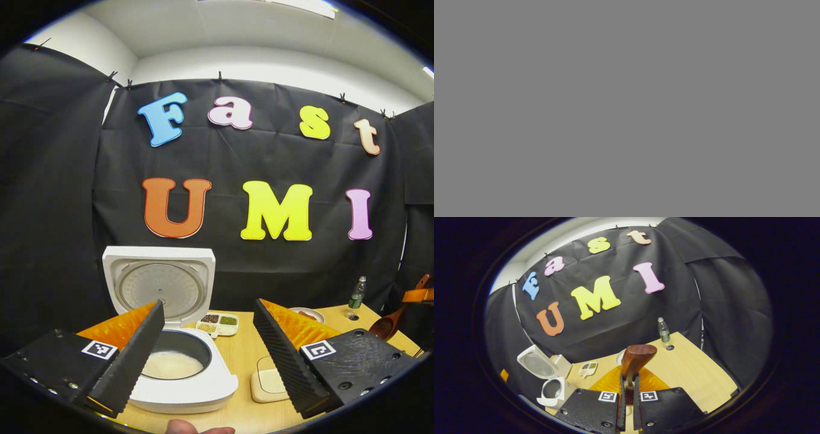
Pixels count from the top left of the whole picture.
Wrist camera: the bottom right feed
camera-to-bottle @ <664, 330> distance ... 53.6 cm
which nearer the surface at <656, 355> or the spoon @ <635, 360> ... The spoon @ <635, 360>
depth to the wooden table @ <693, 374> ... 31.9 cm
the white box-shaped appliance @ <563, 364> to the surface at <694, 386> straight line ... 90.5 cm
the surface at <626, 289> camera depth ... 70.1 cm
line length the surface at <708, 334> to the surface at <692, 355> ... 58.5 cm
the surface at <708, 334> or the white box-shaped appliance @ <563, 364> in front ... The white box-shaped appliance @ <563, 364>
